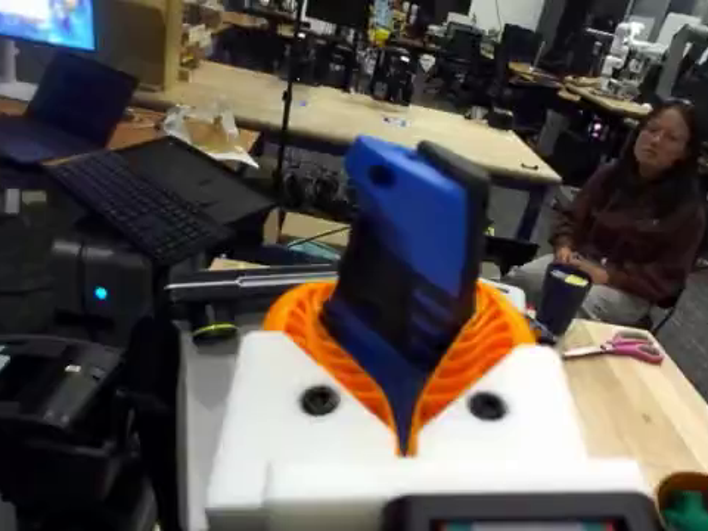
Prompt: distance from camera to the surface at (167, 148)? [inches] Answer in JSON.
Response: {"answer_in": 49.0}

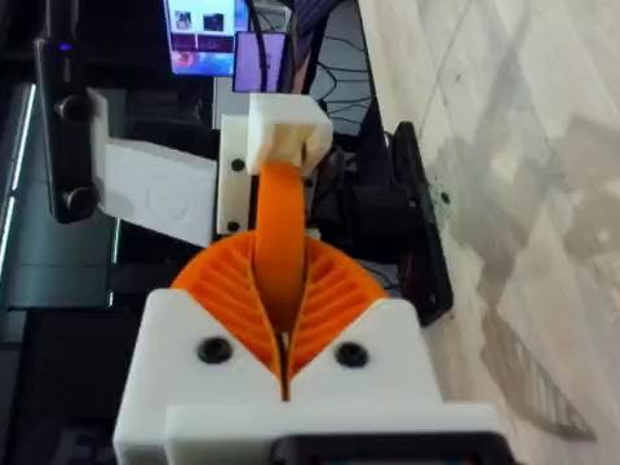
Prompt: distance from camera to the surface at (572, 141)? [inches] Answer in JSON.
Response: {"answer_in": 11.1}

